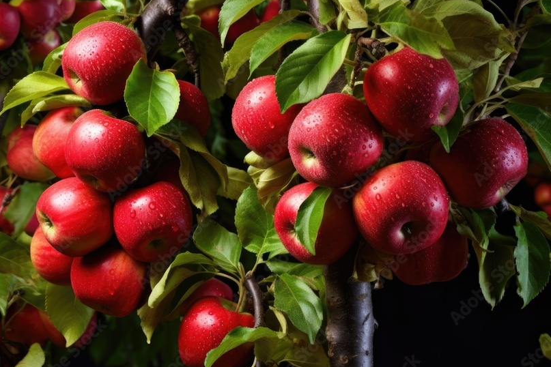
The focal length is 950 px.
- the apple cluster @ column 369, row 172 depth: 0.79 m
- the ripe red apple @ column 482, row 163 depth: 0.76 m
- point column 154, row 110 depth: 0.85 m
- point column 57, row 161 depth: 0.95 m
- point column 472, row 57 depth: 0.79 m
